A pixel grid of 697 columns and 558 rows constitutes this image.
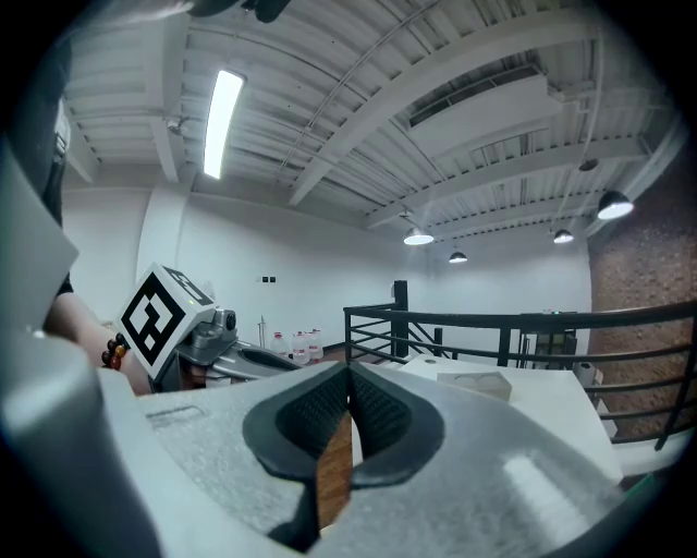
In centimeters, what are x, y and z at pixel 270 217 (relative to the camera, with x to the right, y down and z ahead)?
(-137.3, -109.2, 259.8)

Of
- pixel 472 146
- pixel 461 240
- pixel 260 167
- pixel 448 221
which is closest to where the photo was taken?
pixel 472 146

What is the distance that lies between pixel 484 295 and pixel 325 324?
5.482 m

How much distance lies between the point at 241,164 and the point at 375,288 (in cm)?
373.0

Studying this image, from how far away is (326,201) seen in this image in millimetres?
3279

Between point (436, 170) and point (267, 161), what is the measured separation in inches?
105.00

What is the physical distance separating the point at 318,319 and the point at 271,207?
2238 millimetres

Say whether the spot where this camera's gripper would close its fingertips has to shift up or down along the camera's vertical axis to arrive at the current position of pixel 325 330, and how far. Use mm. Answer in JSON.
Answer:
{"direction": "down", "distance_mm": 945}

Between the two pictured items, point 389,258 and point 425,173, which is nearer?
point 425,173

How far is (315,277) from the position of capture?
3.101 meters

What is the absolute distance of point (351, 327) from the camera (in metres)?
1.827

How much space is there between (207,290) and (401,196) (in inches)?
149.89

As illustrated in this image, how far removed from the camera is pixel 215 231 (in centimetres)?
204.8

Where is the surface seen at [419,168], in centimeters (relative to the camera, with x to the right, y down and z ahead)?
(114.1, -183.1, 227.4)

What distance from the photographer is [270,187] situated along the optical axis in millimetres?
2547

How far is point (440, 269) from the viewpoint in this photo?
617.2 cm

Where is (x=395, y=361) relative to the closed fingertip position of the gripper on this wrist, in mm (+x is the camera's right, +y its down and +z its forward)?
(411, 657, 1232)

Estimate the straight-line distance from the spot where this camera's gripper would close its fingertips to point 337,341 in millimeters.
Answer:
3470

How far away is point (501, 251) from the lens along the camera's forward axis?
4.444m

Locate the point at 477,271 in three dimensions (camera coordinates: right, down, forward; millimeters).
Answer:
(4606, -309, 5090)

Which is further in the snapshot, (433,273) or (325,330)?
(433,273)

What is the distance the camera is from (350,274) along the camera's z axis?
3636mm

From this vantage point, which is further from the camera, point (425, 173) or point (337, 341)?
point (337, 341)

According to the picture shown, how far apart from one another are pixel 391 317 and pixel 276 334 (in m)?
1.985

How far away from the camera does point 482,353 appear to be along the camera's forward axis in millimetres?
829

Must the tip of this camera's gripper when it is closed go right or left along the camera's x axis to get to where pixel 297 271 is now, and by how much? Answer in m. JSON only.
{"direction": "left", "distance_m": 0.931}

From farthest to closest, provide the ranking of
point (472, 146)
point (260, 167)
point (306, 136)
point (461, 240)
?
point (461, 240) → point (260, 167) → point (306, 136) → point (472, 146)
